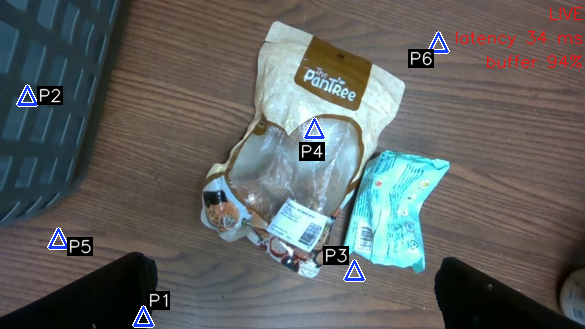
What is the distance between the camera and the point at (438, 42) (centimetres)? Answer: The camera is 32.7 centimetres from the point at (438, 42).
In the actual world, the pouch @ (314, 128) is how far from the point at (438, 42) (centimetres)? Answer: roughly 18.0 centimetres
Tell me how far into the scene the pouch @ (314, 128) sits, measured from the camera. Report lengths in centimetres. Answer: Its depth is about 27.9 centimetres.
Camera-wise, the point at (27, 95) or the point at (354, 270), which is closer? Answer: The point at (27, 95) is in front.
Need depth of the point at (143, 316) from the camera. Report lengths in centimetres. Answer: 9.4 centimetres or so.
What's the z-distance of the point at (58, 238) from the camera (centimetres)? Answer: 29.0 centimetres.
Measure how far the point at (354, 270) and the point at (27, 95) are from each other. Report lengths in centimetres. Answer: Looks like 30.6 centimetres.
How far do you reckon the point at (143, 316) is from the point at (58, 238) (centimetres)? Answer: Roughly 27.1 centimetres in a straight line.
